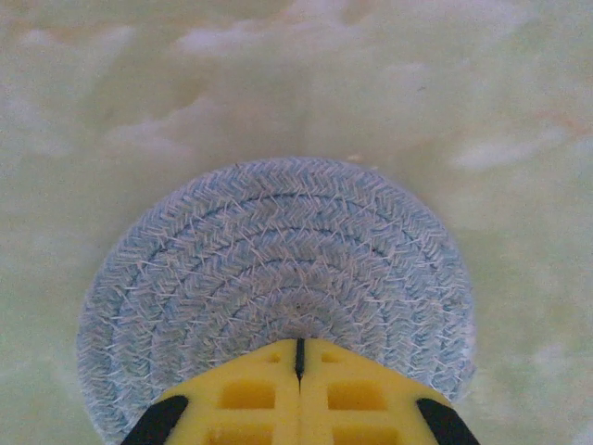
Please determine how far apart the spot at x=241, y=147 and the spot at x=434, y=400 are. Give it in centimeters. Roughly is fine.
About 6 cm, straight-line.
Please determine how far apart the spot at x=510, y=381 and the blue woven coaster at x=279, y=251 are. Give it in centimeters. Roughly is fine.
About 9 cm, straight-line.
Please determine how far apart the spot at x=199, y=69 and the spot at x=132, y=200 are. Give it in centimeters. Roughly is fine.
About 3 cm, straight-line.
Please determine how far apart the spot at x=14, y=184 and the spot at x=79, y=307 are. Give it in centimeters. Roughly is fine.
About 3 cm, straight-line.
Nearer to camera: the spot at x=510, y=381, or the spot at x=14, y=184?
Looks like the spot at x=14, y=184.
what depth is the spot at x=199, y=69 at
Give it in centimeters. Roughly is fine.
It's about 8 cm away.
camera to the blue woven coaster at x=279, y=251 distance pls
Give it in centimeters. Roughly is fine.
Maybe 9 cm.
